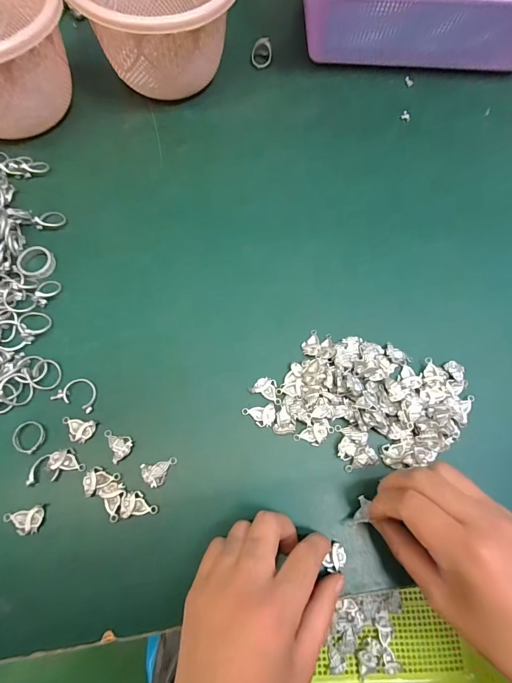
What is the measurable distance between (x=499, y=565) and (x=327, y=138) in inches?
14.83

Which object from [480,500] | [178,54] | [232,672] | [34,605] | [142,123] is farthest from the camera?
[142,123]

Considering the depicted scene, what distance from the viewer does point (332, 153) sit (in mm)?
353

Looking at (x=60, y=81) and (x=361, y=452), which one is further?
(x=60, y=81)

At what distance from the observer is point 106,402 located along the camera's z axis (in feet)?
0.82

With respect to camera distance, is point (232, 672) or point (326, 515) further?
point (326, 515)

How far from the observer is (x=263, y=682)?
152 mm

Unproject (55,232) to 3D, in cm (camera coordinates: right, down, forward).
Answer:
(-17.5, -9.5, 30.2)

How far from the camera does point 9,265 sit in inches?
10.94

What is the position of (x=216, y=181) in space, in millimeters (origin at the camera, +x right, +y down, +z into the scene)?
(-37, -153, 330)

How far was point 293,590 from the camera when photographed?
6.69 inches

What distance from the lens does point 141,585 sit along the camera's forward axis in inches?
8.22

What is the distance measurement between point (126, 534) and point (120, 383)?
10.0 cm

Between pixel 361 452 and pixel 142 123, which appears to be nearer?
pixel 361 452

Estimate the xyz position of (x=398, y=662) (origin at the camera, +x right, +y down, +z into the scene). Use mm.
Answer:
(119, 267, 287)

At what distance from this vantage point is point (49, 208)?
0.31 meters

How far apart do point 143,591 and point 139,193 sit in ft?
1.03

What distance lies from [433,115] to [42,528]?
50.7cm

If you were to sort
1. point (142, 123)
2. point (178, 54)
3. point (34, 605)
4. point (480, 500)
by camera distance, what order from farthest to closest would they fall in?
point (142, 123) → point (178, 54) → point (34, 605) → point (480, 500)

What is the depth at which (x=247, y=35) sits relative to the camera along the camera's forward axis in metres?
0.40

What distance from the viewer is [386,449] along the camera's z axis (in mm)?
238

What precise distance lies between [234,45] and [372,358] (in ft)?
1.29

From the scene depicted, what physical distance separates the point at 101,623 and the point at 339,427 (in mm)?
186
